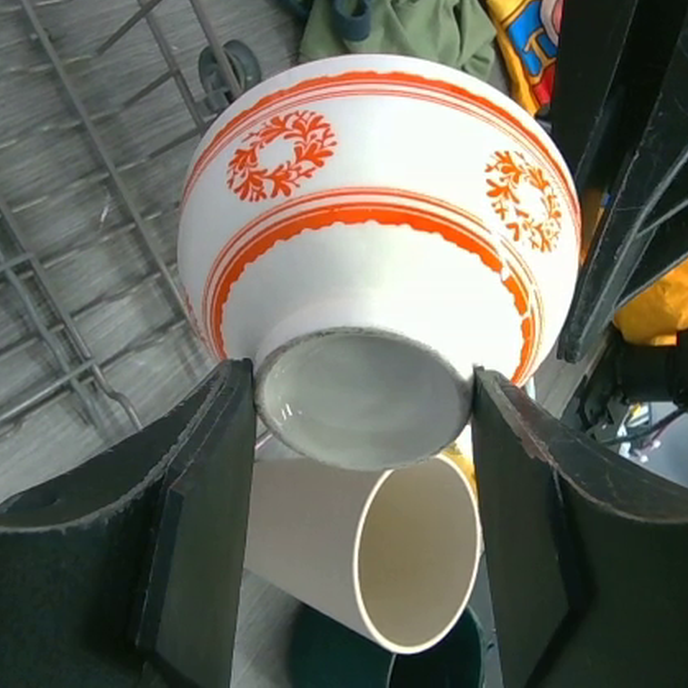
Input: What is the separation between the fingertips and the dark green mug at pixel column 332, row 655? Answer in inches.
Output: 10.8 inches
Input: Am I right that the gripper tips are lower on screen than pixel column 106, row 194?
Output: yes
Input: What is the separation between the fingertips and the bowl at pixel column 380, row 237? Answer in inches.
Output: 1.5 inches
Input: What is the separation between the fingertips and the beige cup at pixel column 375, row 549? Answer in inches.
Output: 9.2 inches
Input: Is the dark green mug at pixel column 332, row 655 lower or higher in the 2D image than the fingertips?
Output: lower
